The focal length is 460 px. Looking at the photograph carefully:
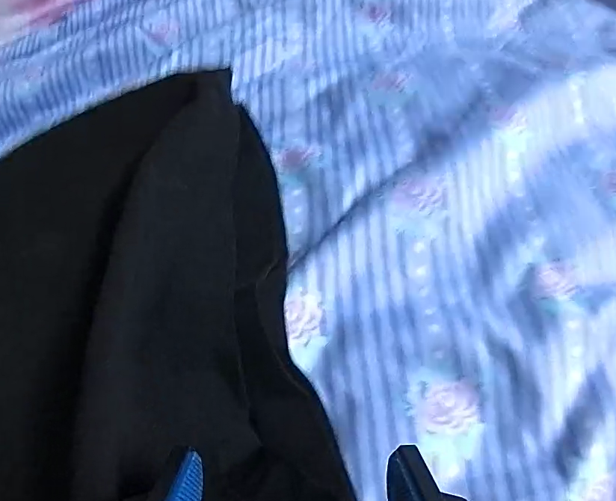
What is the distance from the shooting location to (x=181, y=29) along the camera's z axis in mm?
290

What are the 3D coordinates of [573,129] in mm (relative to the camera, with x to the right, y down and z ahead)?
(130, -65, 197)

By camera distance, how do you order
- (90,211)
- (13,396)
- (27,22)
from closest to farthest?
(13,396)
(90,211)
(27,22)

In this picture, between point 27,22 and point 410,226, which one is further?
point 27,22

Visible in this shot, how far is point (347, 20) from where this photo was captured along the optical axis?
0.269 meters

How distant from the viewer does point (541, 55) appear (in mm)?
238

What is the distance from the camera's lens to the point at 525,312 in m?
0.151

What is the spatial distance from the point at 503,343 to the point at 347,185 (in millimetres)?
91

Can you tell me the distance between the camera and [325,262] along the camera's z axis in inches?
6.80

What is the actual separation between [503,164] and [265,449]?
0.497 feet

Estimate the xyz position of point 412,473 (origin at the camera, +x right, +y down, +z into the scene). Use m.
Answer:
(0.024, 0.049, 0.092)

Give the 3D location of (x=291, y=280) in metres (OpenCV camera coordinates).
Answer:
(-0.006, 0.011, 0.171)

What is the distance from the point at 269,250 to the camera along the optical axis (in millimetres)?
174

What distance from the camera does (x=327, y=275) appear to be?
6.71 inches

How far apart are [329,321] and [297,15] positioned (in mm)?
208

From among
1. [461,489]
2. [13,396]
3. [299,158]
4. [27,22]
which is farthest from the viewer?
[27,22]

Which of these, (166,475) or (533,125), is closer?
(166,475)

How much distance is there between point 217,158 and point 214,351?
0.085m

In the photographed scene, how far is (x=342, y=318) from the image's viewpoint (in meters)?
0.161

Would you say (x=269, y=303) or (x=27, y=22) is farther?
(x=27, y=22)

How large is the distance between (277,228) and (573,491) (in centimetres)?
14.5

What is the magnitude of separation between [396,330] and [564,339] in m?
0.062

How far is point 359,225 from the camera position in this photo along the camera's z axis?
0.588 ft
